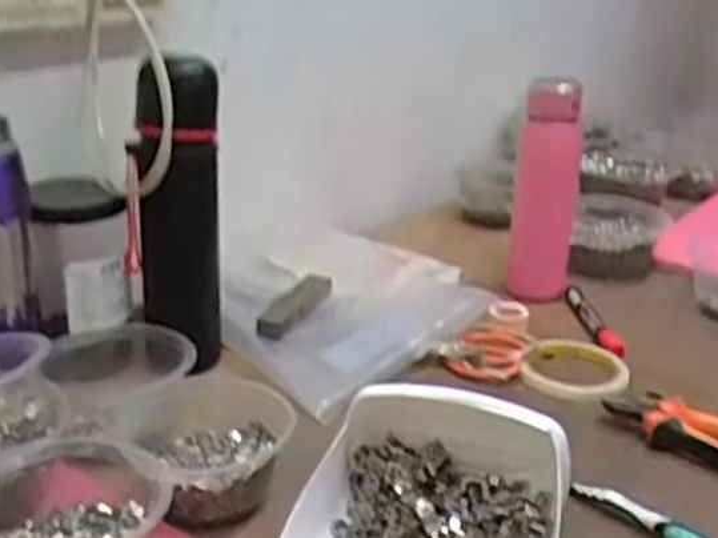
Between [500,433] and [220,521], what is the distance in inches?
7.40

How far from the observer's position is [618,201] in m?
1.113

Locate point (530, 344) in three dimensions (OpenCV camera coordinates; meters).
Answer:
(0.158, 0.069, 0.862)

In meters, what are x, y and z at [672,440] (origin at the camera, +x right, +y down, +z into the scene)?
(0.235, 0.129, 0.703)

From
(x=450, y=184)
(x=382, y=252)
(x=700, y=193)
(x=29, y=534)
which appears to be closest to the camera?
(x=29, y=534)

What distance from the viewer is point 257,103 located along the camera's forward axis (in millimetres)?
985

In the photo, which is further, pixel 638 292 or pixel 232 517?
pixel 638 292

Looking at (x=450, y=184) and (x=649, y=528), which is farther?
(x=450, y=184)

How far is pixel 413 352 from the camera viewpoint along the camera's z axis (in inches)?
32.44

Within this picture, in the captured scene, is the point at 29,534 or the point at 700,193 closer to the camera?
the point at 29,534

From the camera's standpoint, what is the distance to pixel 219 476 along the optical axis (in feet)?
1.909

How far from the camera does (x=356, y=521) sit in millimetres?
589

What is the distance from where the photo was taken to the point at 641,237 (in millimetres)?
1066

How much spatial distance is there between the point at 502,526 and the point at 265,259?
1.516ft

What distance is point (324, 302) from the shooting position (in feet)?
2.932

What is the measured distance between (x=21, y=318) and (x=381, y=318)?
1.058ft

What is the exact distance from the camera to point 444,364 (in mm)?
821

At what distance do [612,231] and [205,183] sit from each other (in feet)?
1.712

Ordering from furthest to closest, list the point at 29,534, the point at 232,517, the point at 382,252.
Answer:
the point at 382,252
the point at 232,517
the point at 29,534

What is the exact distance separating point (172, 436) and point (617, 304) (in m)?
0.546

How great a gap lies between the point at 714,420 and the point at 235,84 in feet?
1.844

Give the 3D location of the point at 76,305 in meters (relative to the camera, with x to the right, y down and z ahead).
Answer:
(-0.224, 0.029, 0.746)

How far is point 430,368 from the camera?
0.818m
